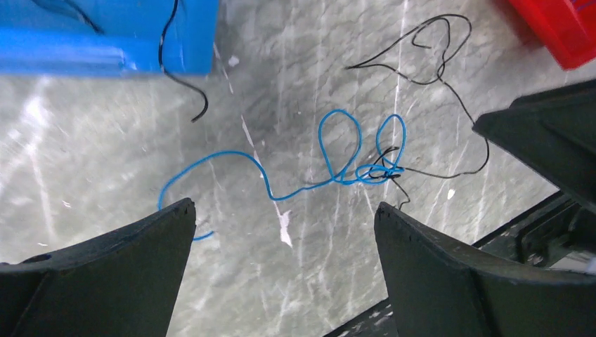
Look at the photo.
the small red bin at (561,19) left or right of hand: right
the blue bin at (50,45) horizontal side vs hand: left
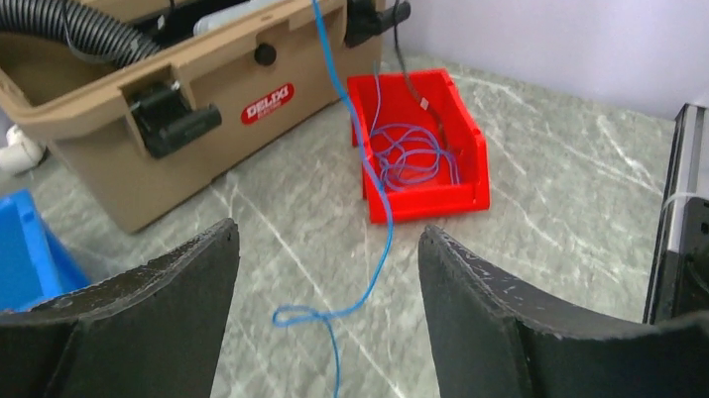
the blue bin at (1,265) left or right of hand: left
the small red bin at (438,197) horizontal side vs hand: right
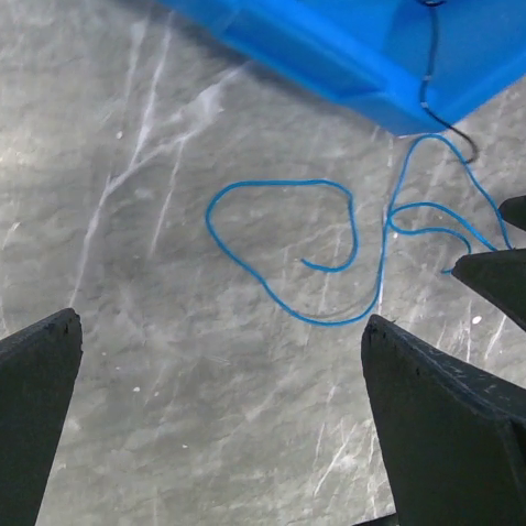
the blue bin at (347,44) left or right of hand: right
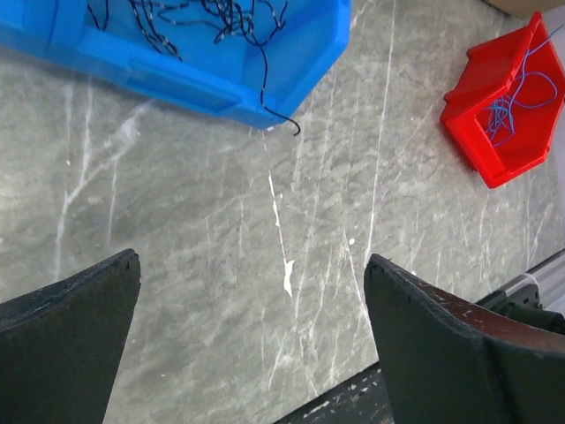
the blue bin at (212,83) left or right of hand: left
